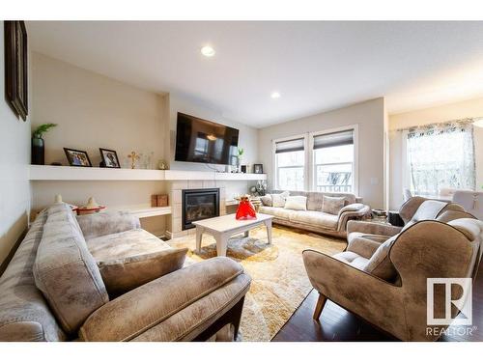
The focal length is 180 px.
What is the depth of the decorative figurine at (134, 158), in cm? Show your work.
Endpoints: (133, 150), (133, 169)
Actual size ≈ 30.8 cm
Size in the image = 169 - 150 = 19 px
Distance = focal length * actual size / size in the image = 180 * 30.8 / 19 = 291.8 cm
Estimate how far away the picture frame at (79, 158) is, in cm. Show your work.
Endpoints: (63, 147), (91, 166)
Actual size ≈ 46.5 cm
Size in the image = sqrt((91 - 63)^2 + (166 - 147)^2) = 34 px
Distance = focal length * actual size / size in the image = 180 * 46.5 / 34 = 246.2 cm
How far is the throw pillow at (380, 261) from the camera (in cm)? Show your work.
Endpoints: (391, 237), (391, 281)
Actual size ≈ 25.8 cm
Size in the image = 281 - 237 = 44 px
Distance = focal length * actual size / size in the image = 180 * 25.8 / 44 = 105.5 cm
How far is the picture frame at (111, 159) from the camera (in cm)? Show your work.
Endpoints: (100, 164), (119, 164)
Actual size ≈ 29.7 cm
Size in the image = 119 - 100 = 19 px
Distance = focal length * actual size / size in the image = 180 * 29.7 / 19 = 281.4 cm
